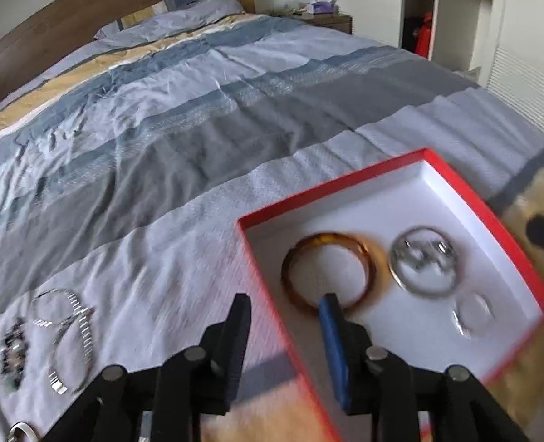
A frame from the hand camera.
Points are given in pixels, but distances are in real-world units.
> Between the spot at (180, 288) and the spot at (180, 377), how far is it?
I'd say 17.6 cm.
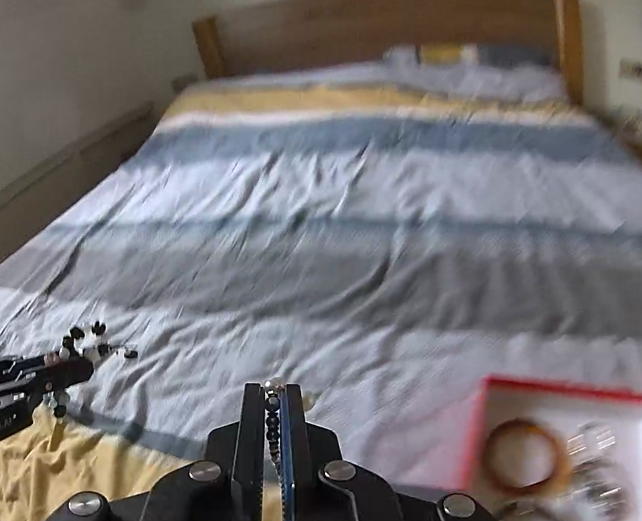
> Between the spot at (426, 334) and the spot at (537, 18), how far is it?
I'd say 167.1 cm.
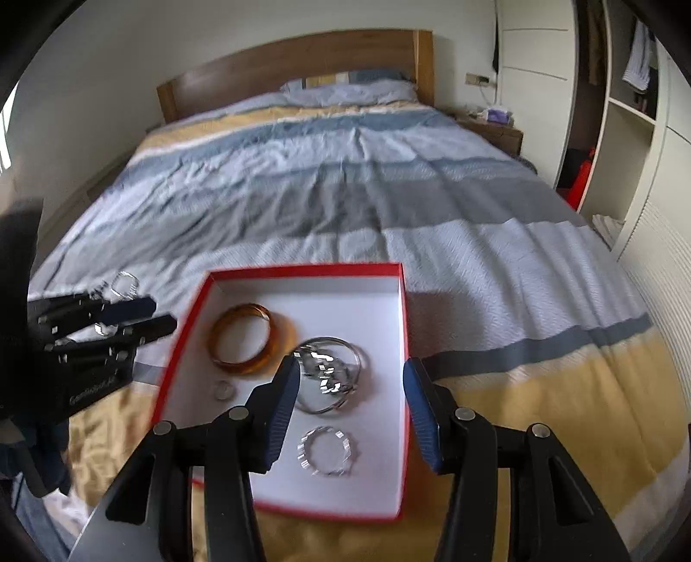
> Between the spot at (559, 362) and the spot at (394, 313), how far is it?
I'd say 16.6 cm.
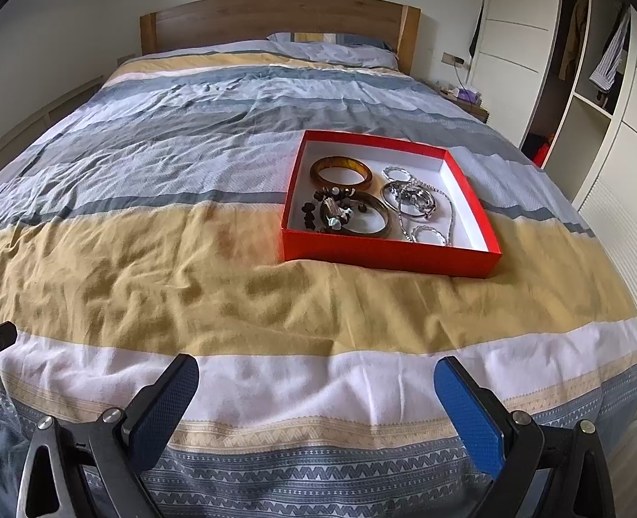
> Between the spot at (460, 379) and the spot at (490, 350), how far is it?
I'd say 14.1 cm.
